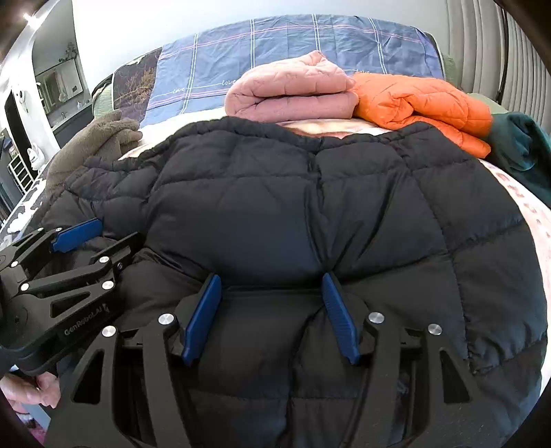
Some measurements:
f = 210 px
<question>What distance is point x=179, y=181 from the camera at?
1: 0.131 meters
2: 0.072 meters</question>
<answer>1</answer>
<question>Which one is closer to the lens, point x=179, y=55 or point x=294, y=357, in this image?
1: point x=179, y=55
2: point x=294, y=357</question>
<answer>2</answer>
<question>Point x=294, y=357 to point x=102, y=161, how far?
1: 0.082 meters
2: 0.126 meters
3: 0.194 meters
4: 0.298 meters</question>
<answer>4</answer>
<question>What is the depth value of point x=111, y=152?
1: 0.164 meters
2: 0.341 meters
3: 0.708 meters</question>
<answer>2</answer>
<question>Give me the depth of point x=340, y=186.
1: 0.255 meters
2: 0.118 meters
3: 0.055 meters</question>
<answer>2</answer>
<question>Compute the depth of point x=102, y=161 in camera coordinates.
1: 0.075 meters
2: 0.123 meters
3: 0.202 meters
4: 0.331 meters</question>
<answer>3</answer>
